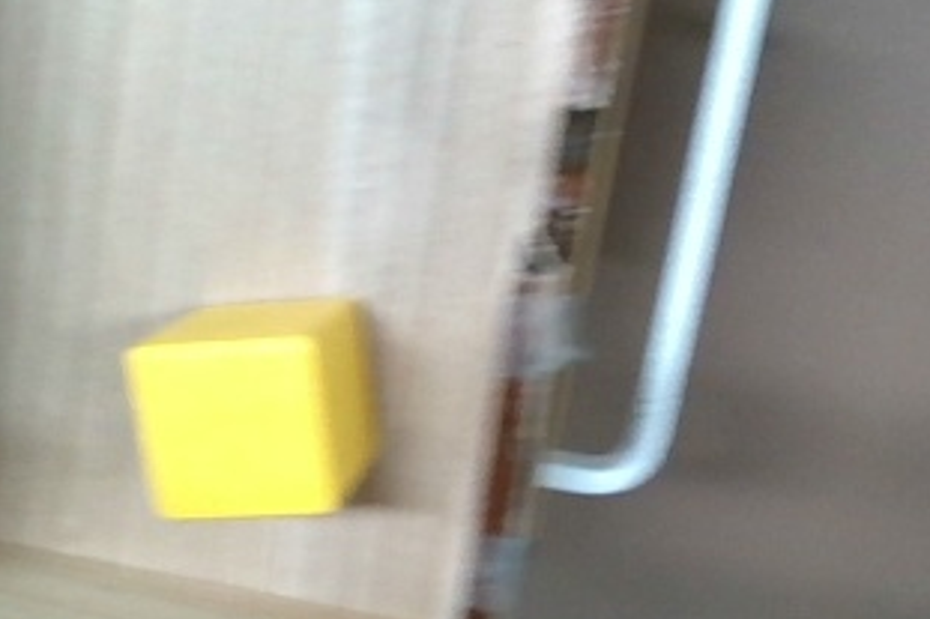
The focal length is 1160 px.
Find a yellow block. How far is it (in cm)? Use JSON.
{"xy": [252, 393], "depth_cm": 31.4}
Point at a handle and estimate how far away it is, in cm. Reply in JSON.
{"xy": [749, 10], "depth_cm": 29.0}
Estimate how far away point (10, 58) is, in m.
0.339
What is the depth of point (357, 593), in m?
0.362
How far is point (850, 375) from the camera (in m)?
0.443
